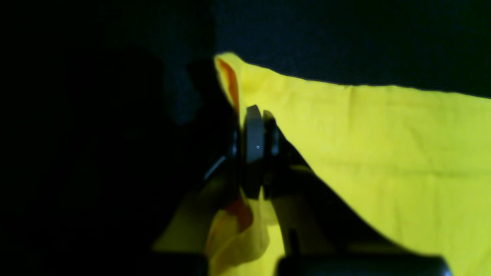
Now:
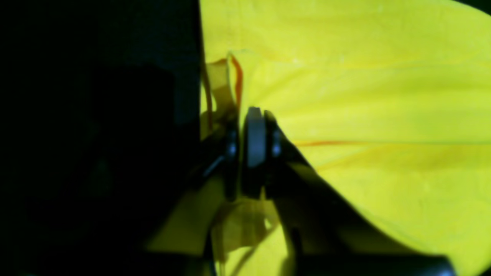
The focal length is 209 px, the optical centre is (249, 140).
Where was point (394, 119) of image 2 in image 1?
out of view
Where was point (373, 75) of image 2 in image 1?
out of view
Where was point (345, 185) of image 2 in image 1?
out of view
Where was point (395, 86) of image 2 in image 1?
out of view
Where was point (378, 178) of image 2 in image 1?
out of view
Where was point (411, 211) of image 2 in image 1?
out of view
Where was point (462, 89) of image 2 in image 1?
out of view
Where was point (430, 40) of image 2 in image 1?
out of view
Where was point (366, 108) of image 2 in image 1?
out of view
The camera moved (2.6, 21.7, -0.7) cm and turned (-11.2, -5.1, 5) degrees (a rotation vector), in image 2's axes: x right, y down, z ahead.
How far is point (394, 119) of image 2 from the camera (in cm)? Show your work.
In image 1: out of view, so can't triangulate
Depth by eye ≈ 15.5 cm
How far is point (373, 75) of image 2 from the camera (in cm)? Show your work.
In image 1: out of view, so can't triangulate
Depth by eye ≈ 15.1 cm
